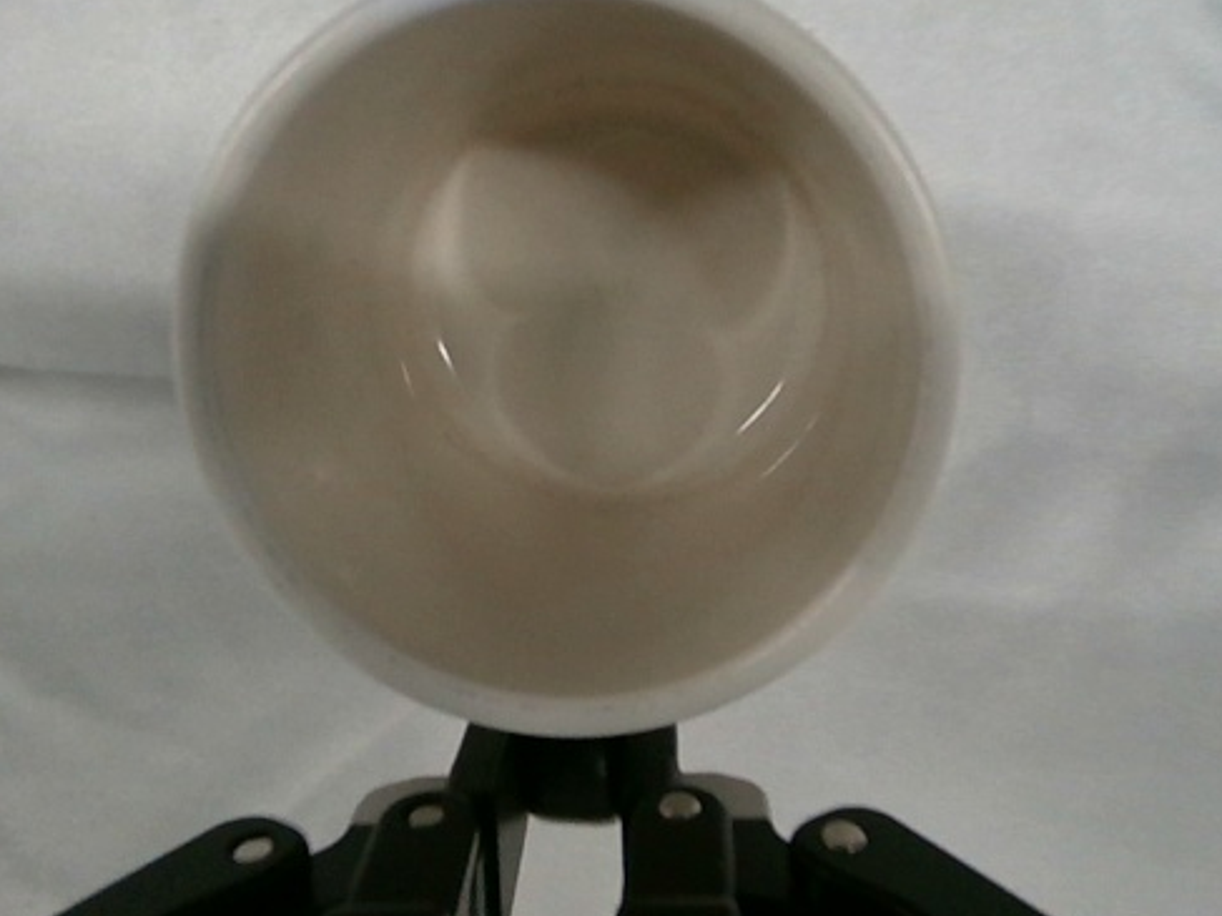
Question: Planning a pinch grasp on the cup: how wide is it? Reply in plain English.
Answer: Best guess: 100 millimetres.

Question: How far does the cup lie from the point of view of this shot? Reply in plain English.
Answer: 192 millimetres or so.

